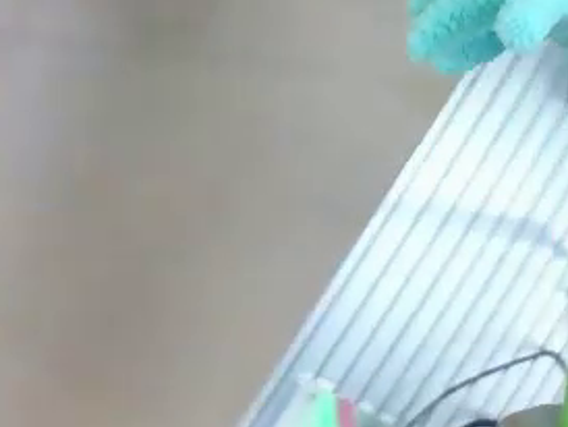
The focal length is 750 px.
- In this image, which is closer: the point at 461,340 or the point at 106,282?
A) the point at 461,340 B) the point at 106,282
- B) the point at 106,282
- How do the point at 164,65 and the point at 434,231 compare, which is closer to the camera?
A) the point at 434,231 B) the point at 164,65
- B) the point at 164,65
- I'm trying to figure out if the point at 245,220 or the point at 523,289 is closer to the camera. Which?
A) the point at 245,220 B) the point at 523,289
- A) the point at 245,220
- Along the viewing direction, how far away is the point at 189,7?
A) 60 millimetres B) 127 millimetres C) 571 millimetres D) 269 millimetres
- C) 571 millimetres
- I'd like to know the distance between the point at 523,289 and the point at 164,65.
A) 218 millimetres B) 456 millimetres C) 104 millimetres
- B) 456 millimetres
